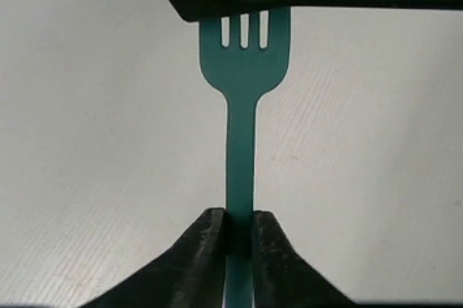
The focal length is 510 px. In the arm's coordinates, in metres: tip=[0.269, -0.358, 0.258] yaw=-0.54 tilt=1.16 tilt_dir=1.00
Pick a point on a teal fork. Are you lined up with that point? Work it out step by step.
Teal fork: pixel (242, 91)
Where the gripper would land if lowered straight down: (239, 221)
Error right in the picture ≈ 0.000 m
Error up in the picture ≈ 0.028 m
Picture right, in the arm's axes = (cos(yaw), sin(yaw)) = (cos(-0.54), sin(-0.54)) = (0.858, -0.514)
Picture up, in the arm's axes = (-sin(yaw), cos(yaw)) = (0.514, 0.858)
Move = error right * picture right + error up * picture up = 0.000 * (0.858, -0.514) + 0.028 * (0.514, 0.858) = (0.014, 0.024) m
New position = tip + move = (0.269, -0.358) + (0.014, 0.024) = (0.283, -0.334) m
Distance to move = sqrt(0.014^2 + 0.024^2) = 0.028 m
Lined up (within 0.02 m)? 0.028 >= 0.02, so no
